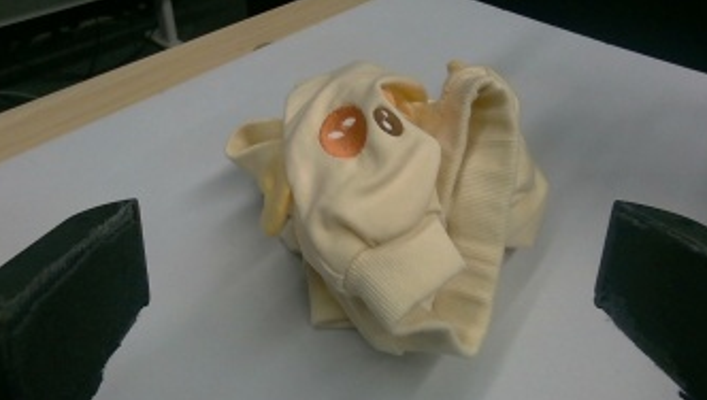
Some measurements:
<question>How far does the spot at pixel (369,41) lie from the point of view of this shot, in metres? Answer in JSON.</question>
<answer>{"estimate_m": 0.48}</answer>
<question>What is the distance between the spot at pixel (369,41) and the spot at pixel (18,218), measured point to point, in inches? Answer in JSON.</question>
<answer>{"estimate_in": 14}</answer>
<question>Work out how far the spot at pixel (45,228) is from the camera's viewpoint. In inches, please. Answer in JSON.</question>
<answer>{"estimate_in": 11}</answer>
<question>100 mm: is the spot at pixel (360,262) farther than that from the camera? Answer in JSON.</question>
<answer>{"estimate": true}</answer>
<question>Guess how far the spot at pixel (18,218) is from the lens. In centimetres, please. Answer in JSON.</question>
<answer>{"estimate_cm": 27}</answer>
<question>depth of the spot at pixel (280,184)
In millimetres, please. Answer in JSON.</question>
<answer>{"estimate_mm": 213}</answer>
